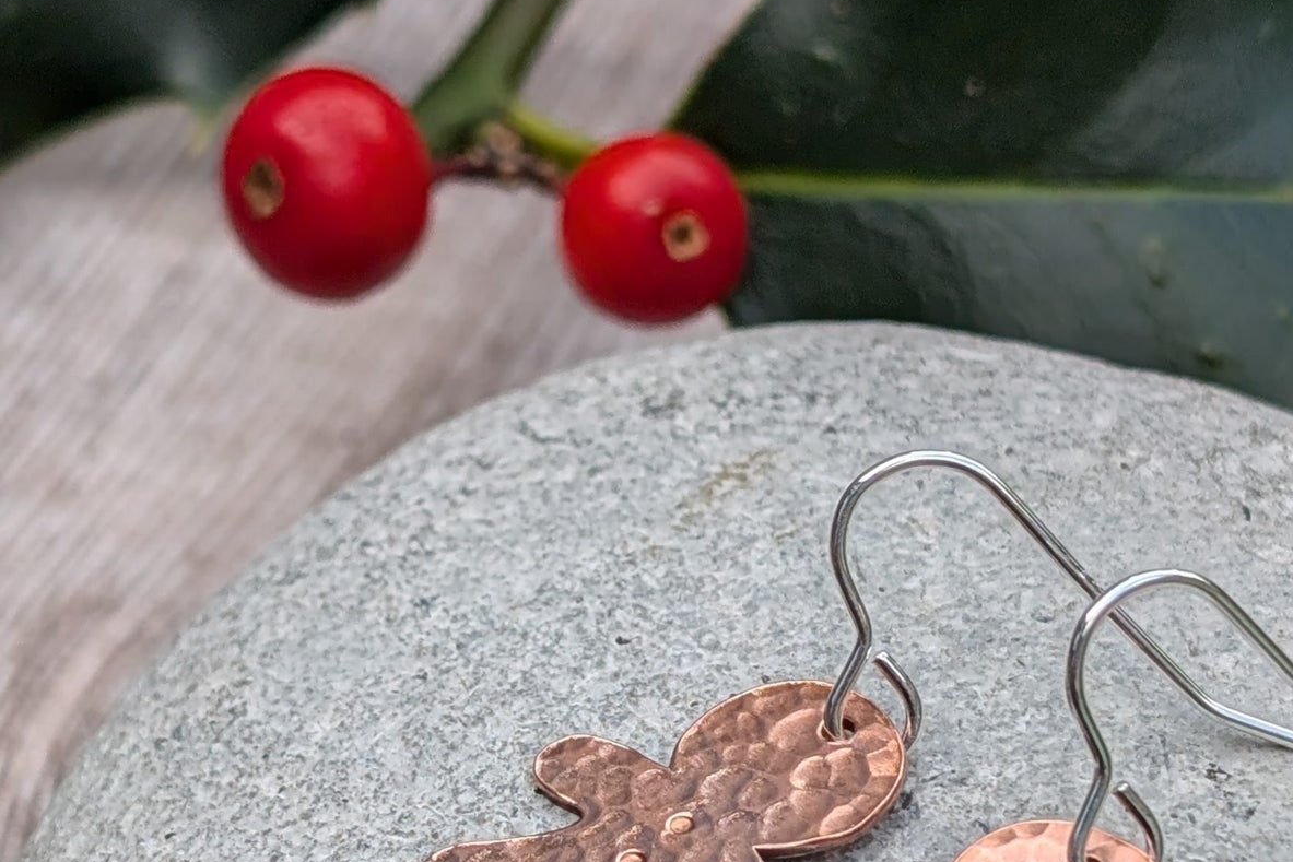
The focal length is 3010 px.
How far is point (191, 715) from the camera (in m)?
0.12
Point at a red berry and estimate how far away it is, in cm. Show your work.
Location: (326, 181)
Edge pixels: (297, 71), (354, 294)
Size in pixels = √((354 − 297)² + (294 − 71)²) = 230 px
Physical size ≈ 1.1 cm
Depth = focal length × physical size ÷ size in pixels = 3010 × 1.1 ÷ 230 = 14.4 cm
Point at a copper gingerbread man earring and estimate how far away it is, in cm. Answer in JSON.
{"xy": [712, 814], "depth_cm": 11.4}
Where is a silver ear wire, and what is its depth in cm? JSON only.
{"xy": [1045, 545], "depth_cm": 11.6}
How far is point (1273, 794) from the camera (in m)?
0.12
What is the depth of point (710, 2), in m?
0.19
